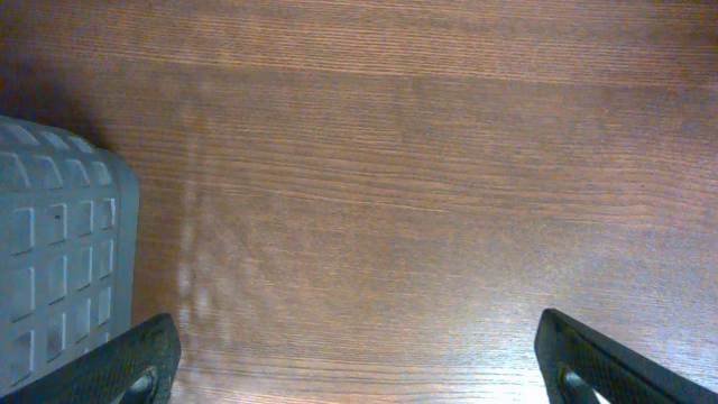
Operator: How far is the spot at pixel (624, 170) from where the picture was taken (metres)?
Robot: 0.278 meters
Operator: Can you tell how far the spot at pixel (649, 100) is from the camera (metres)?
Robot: 0.272 meters
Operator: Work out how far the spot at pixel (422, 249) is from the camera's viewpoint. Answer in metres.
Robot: 0.297 meters
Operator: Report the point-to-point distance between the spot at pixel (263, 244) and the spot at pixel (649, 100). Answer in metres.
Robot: 0.322 meters
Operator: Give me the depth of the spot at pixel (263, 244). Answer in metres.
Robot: 0.307 meters
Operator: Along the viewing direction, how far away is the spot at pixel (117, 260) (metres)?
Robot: 0.283 meters
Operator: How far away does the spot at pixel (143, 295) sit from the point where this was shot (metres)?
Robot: 0.320 meters
